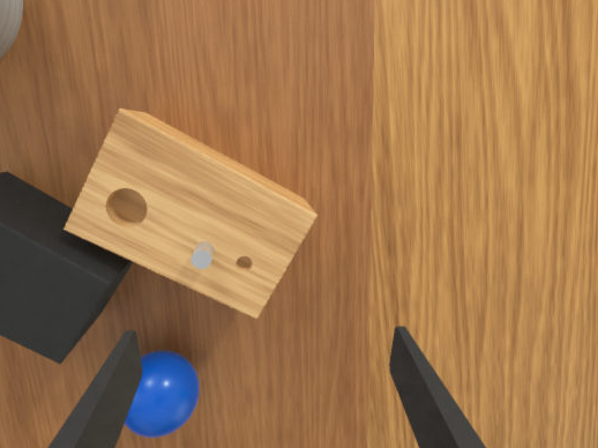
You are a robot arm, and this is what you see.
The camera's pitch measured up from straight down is 16°.
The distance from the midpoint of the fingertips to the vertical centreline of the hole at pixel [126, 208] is 2 inches.
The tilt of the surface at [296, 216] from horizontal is 0°.
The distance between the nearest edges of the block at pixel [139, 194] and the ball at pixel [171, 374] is 2 inches.
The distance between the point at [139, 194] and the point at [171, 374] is 3 inches.
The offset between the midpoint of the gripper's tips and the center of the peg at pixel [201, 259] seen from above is 1 inch.
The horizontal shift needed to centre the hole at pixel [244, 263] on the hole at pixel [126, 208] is 2 inches.
